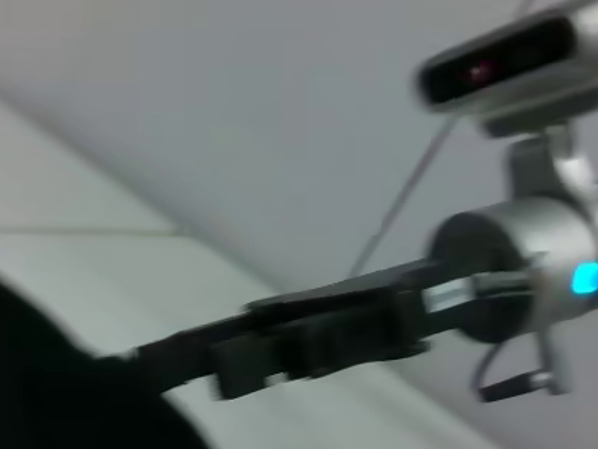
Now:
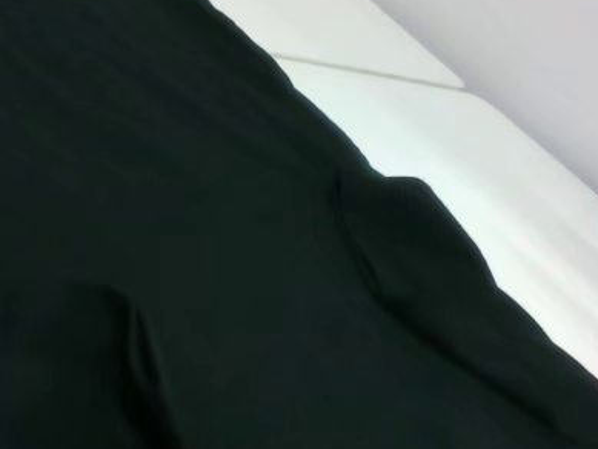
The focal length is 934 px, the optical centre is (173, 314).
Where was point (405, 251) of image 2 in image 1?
[126, 435]
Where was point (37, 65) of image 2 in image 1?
out of view
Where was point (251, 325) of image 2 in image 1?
out of view
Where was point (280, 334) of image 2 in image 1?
out of view
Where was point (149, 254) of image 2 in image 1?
out of view
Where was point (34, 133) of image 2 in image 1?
out of view
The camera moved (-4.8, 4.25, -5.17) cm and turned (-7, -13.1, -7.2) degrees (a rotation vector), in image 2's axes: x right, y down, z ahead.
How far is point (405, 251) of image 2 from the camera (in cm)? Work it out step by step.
Same point in image 1: (126, 435)
Lens distortion: small
Corrected for the turn = (126, 435) rotated by (7, 13.1, 7.2) degrees = (333, 328)
Parallax in y = 328 - 251 = 77 px
Pixels from centre = 328 - 314 = 14 px
Depth = (focal length * move down - pixels from centre * move ahead) / parallax = (934 * 4.25 - 14 * (-5.17)) / 77 = (3969.5 - (-72.38)) / 77 = 4041.88 / 77 = 52.5 cm
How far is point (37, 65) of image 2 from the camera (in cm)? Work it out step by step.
Same point in image 1: out of view, so can't triangulate
Estimated depth: about 47.0 cm
